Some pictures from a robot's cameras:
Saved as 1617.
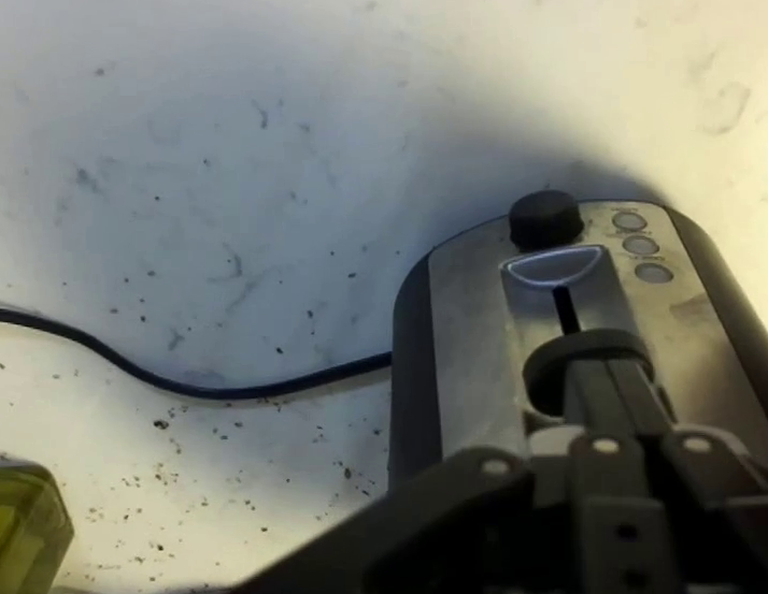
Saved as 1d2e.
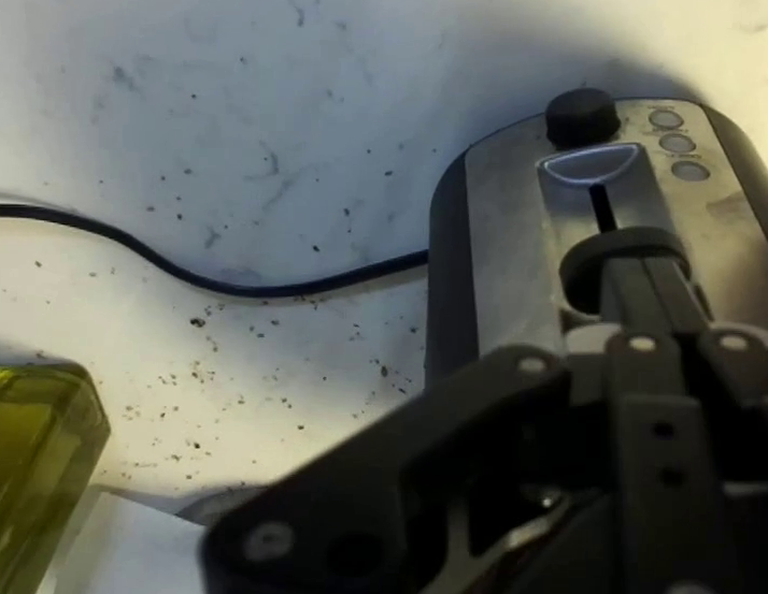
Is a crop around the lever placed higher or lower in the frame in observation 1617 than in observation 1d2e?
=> Lower
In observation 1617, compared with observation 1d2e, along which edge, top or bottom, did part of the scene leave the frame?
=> Bottom
